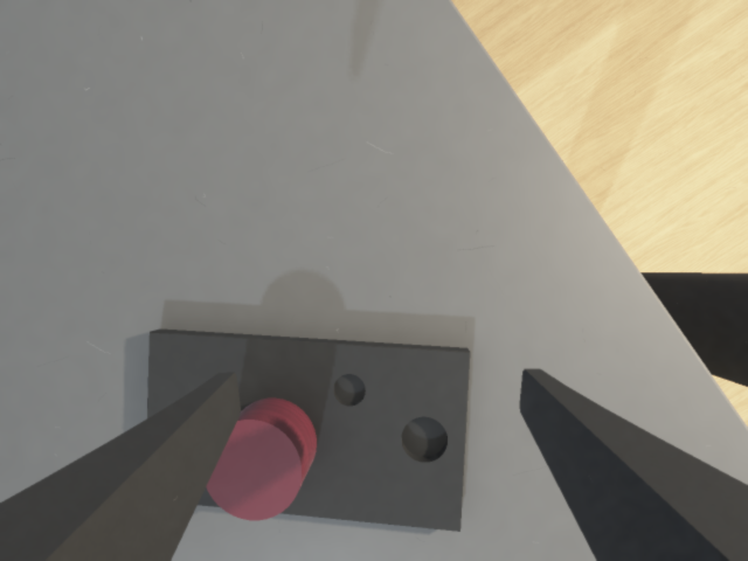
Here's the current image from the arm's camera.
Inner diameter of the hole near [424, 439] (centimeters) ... 2.1
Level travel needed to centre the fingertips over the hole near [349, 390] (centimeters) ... 2.7
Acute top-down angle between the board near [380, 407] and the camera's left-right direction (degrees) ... 3
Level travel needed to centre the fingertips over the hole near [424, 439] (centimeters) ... 4.5
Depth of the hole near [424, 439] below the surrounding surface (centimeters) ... 0.5
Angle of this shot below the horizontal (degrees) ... 85
